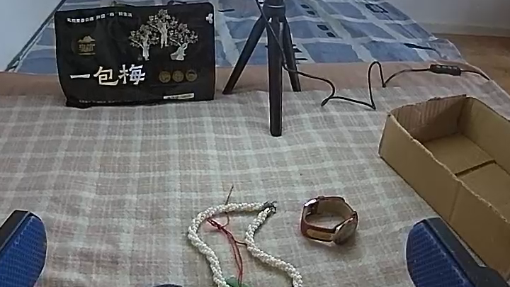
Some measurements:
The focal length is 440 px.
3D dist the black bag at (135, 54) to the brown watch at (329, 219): 0.36 m
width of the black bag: 0.15 m
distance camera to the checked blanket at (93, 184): 0.48 m
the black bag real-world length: 0.24 m
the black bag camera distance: 0.63 m
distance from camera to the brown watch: 0.44 m
